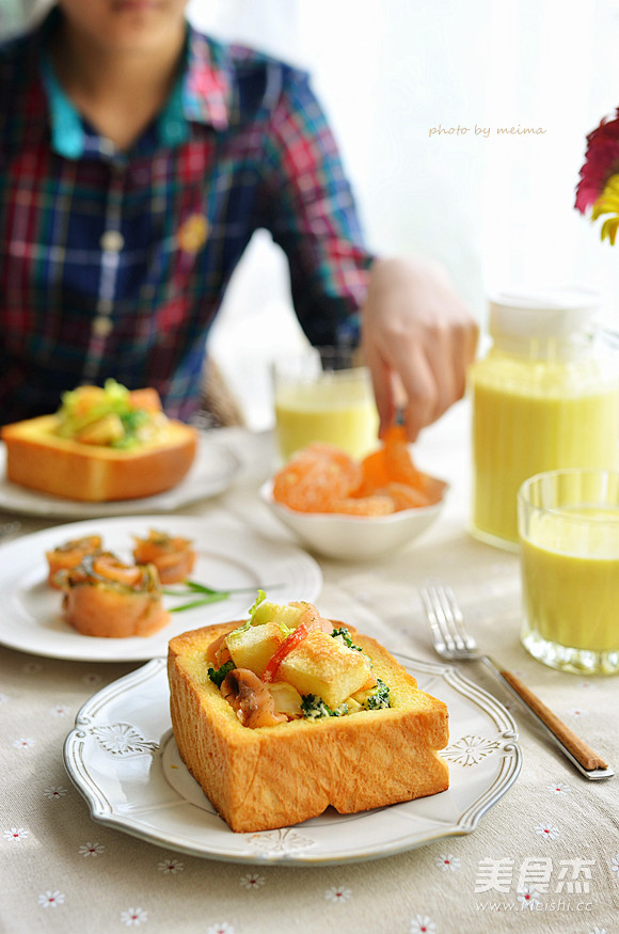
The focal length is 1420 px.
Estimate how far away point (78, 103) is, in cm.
136.9
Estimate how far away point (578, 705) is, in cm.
78.1
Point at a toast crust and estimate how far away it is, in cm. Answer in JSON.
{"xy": [304, 746], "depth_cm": 66.4}
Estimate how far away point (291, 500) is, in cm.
95.9
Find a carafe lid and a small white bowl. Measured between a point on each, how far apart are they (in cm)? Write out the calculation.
Carafe lid: pixel (542, 312), depth ≈ 93.2 cm
Small white bowl: pixel (352, 527), depth ≈ 93.3 cm
Gap across the image ≈ 18.8 cm
Depth gap = 93.3 - 93.2 = 0.1 cm
Distance = √(gap across the image² + depth gap²) = √(18.8² + 0.1²) = 18.8 cm
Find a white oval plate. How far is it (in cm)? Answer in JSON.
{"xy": [189, 822], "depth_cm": 66.3}
